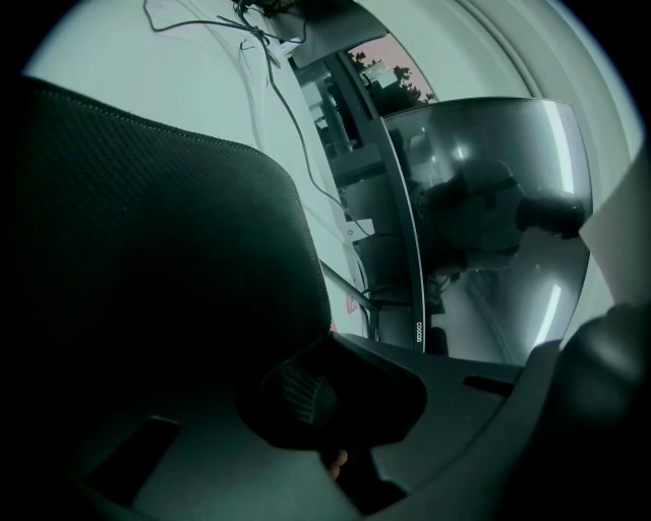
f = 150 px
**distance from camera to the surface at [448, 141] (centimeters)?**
around 12.2 centimeters

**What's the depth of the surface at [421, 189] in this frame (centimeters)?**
around 15.5 centimeters

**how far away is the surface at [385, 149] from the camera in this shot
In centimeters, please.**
around 15.5 centimeters

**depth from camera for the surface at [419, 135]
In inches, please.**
around 5.3 inches

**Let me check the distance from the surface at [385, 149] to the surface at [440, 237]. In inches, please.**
around 5.0 inches

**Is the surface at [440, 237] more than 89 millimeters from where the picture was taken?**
yes

